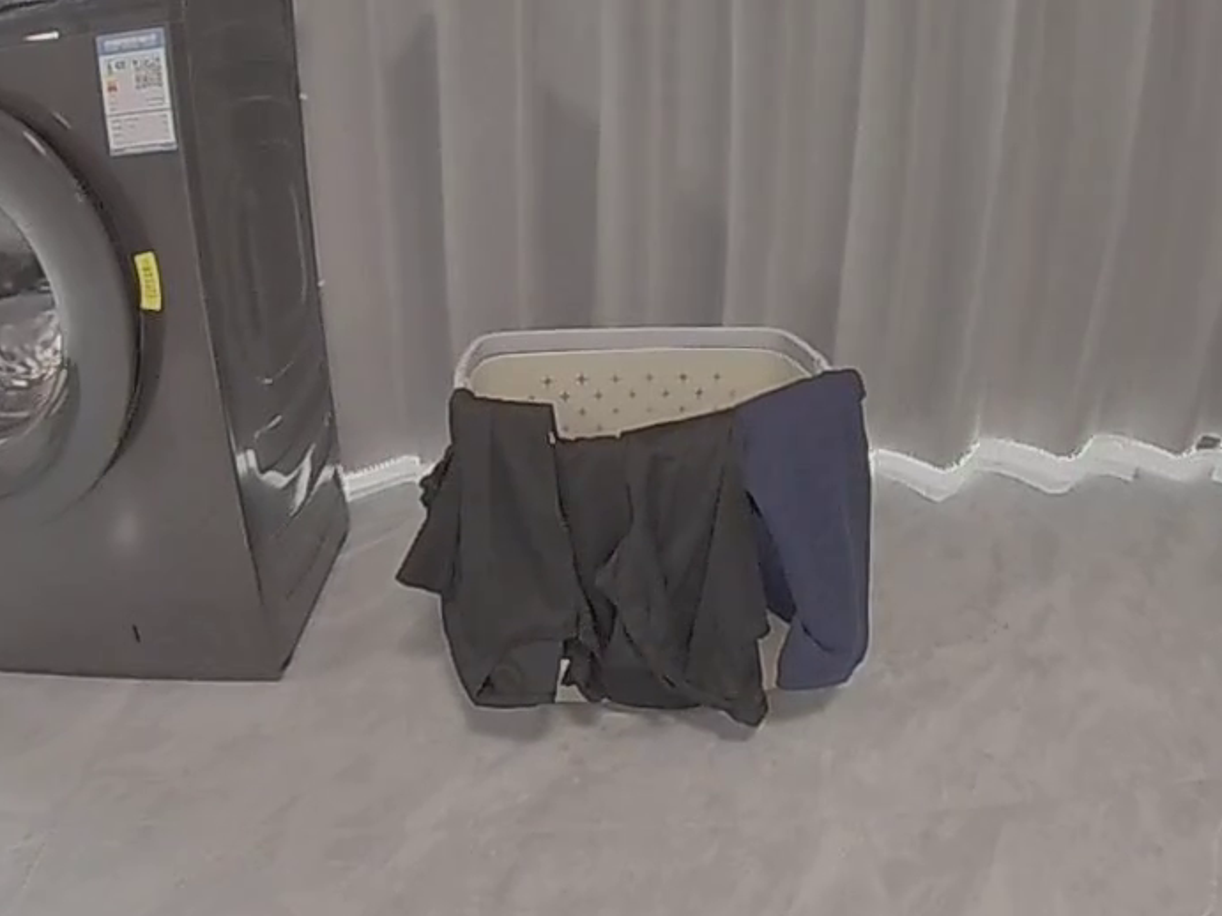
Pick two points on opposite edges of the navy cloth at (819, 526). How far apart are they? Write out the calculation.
True span ~ 28.8 cm
Edges: (795, 384), (845, 679)
Apparent span = sqrt((845 - 795)**2 + (679 - 384)**2) = 299 px
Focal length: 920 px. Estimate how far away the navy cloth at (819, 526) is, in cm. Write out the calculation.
Depth = focal length * true span / apparent span = 920 * 28.8 / 299 = 88.6 cm
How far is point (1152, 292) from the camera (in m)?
1.367
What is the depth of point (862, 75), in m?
1.202
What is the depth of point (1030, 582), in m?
1.183
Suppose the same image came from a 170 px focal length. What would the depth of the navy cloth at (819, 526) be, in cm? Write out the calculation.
Depth = focal length * true span / apparent span = 170 * 28.8 / 299 = 16.4 cm
